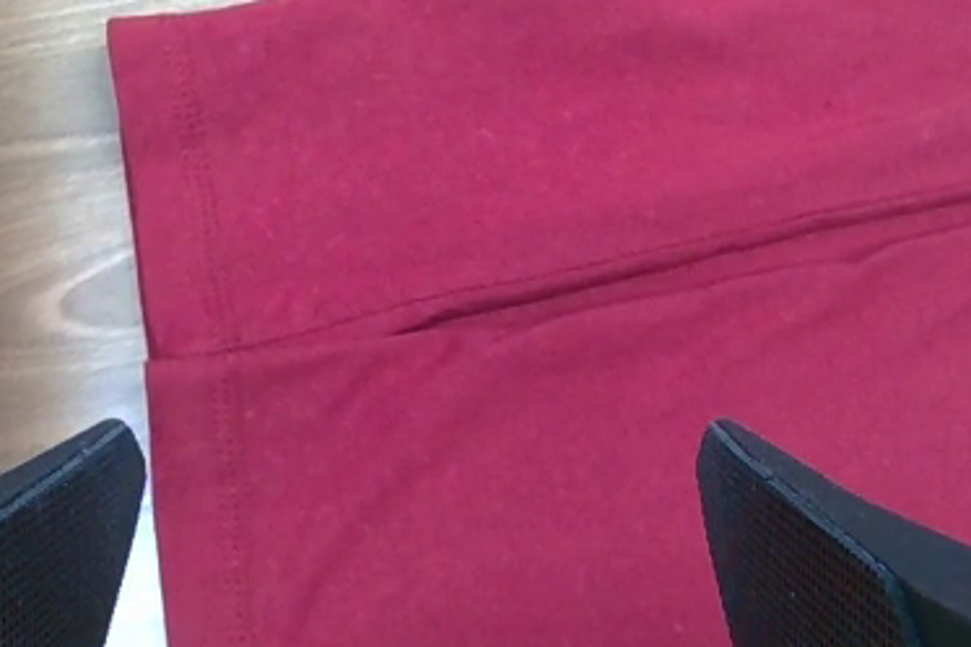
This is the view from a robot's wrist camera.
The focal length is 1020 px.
Prompt: How much approach distance remains between the fingertips and the cloth located at (884, 177)? A rough figure will do.
Response: 165 mm

Prompt: Exercise: find the lateral displacement from the fingertips to the cloth located at (884, 177). A rough figure will do.
Response: 146 mm right

